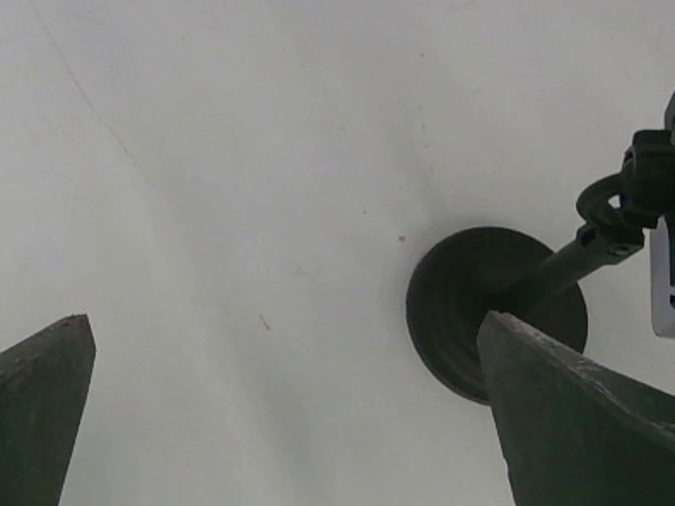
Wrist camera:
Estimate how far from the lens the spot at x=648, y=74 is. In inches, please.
Depth: 20.4 inches.
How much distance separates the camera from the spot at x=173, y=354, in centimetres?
It's about 38.9 centimetres away.
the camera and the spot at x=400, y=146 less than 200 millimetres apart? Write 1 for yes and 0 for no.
0
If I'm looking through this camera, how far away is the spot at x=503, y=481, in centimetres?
The camera is 39.8 centimetres from the spot at x=503, y=481.
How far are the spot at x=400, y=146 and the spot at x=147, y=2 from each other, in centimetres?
The distance is about 21.0 centimetres.
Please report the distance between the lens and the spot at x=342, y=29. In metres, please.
It's about 0.489 metres away.
